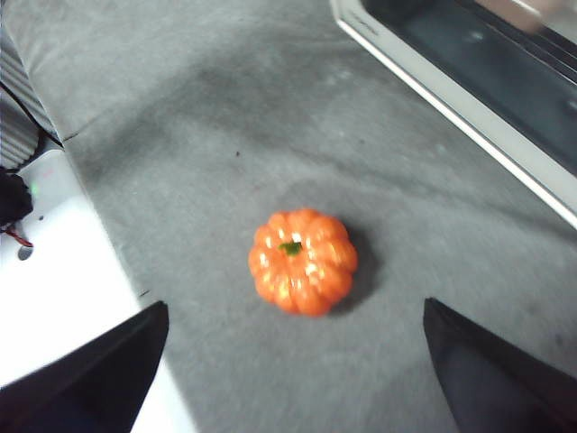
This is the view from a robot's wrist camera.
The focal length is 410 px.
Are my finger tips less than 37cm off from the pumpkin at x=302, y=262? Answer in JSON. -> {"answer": true}
